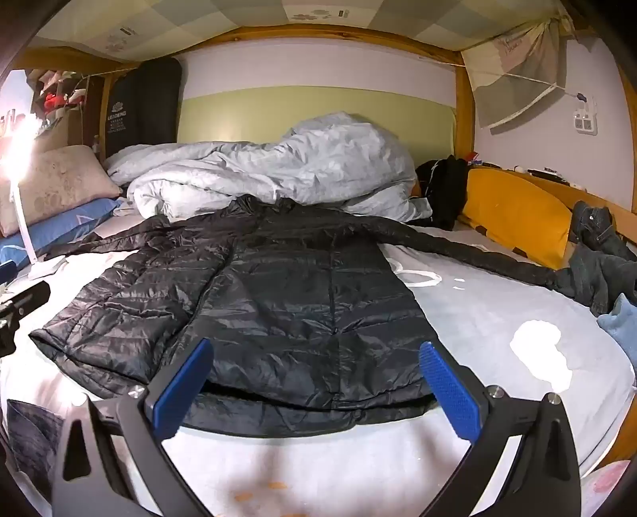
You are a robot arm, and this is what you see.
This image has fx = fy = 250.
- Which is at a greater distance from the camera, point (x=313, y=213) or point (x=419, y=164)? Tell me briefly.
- Point (x=419, y=164), by depth.
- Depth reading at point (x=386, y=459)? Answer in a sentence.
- The camera is 13.5 centimeters from point (x=386, y=459).
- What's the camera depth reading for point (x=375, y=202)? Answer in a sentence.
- I'd say 73.0 centimeters.
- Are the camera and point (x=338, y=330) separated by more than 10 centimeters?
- yes
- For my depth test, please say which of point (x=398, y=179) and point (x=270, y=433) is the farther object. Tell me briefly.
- Point (x=398, y=179), by depth.
